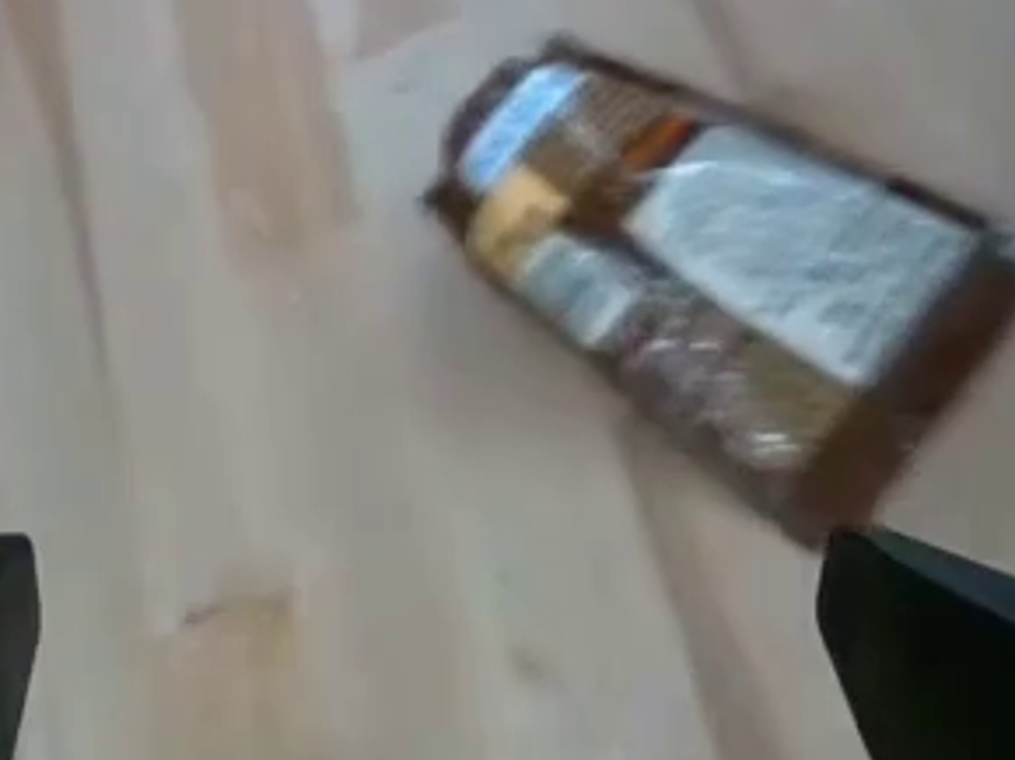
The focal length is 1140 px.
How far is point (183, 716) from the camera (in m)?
0.290
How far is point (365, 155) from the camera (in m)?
0.317
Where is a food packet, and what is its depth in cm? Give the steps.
Location: (785, 295)
Endpoints: (496, 74), (944, 410)
Span in the image = √((944 − 496)² + (410 − 74)²) = 560 px
Actual span ≈ 11.9 cm
Depth = focal length × actual span ÷ span in the image = 1140 × 11.9 ÷ 560 = 24.2 cm
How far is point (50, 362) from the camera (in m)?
0.346
